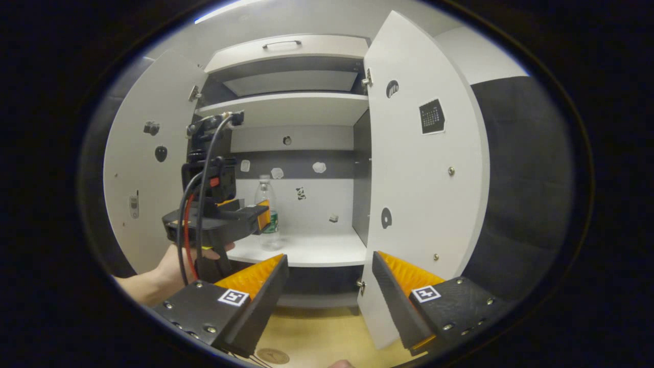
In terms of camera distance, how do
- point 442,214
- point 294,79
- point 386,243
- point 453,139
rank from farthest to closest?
point 294,79 → point 386,243 → point 442,214 → point 453,139

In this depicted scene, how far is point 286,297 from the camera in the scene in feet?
1.438

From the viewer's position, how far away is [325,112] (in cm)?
47.0

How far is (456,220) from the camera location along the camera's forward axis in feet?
0.388

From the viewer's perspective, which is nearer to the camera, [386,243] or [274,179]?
[386,243]

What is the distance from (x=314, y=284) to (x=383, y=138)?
59.8cm

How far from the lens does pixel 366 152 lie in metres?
0.459

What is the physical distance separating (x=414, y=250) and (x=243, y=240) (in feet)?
1.549

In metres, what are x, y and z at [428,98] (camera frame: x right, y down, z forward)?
(0.123, -0.123, 0.141)

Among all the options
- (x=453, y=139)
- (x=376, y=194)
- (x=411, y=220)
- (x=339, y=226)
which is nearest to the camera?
(x=453, y=139)

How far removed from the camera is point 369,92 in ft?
1.124

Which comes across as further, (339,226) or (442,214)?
(339,226)

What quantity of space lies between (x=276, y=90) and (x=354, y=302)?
0.974m

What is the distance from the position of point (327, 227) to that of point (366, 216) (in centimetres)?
20.6

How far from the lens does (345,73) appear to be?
0.444m

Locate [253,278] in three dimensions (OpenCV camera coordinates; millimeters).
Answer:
(-54, 76, 94)

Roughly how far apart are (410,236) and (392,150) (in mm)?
166

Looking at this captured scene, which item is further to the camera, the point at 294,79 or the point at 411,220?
the point at 294,79

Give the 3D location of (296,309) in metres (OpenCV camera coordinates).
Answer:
(-0.107, 0.474, 0.406)

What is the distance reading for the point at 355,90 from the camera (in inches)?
19.82

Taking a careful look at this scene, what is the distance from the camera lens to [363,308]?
35.6cm

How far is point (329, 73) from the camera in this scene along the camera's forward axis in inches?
17.45

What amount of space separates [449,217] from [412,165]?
0.332 feet
